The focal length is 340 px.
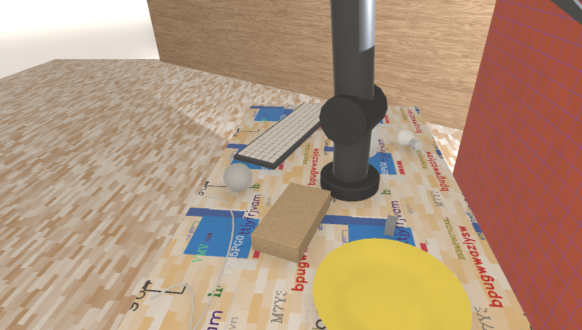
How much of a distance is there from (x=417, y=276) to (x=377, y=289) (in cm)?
7.6

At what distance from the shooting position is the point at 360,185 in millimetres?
752

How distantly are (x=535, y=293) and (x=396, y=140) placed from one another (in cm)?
49.6

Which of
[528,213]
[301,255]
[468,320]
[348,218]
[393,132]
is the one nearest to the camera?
[468,320]

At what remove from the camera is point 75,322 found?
4.692ft

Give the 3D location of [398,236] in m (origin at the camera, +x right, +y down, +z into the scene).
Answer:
(0.207, 0.138, 0.660)

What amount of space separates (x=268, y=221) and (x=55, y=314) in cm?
137.1

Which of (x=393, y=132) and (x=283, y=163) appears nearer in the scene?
(x=283, y=163)

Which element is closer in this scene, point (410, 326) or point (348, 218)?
point (410, 326)

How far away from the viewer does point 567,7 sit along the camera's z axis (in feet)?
1.473

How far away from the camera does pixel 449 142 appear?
2.693 metres

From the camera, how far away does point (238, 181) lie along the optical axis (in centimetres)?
76.6

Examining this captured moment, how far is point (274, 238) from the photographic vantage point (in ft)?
2.007

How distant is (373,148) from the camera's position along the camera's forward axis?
0.914 metres

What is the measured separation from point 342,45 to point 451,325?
487mm

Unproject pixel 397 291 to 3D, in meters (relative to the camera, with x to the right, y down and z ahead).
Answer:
(0.170, 0.202, 0.548)

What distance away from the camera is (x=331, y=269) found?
579 mm
